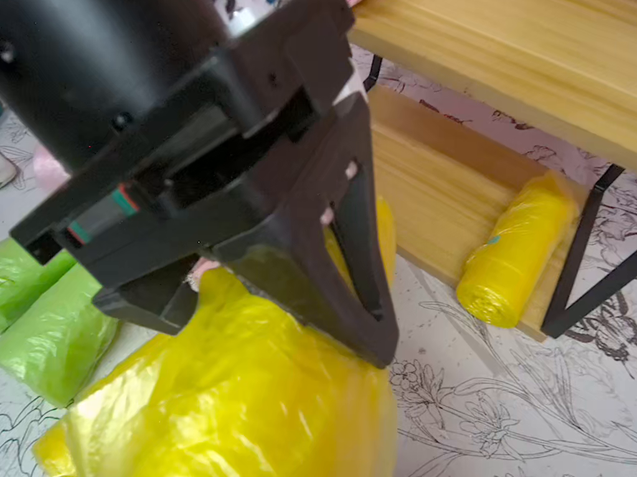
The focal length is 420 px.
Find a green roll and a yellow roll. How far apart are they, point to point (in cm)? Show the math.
Green roll: at (53, 344), depth ≈ 28.2 cm
Yellow roll: at (502, 271), depth ≈ 33.5 cm
Difference in the image plane ≈ 32.9 cm
Depth difference = 33.5 − 28.2 = 5.3 cm
Straight-line distance = √(difference in the image plane² + depth difference²) = √(32.9² + 5.3²) = 33.3 cm
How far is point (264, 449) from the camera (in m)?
0.09
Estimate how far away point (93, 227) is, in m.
0.11
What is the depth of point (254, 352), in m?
0.11
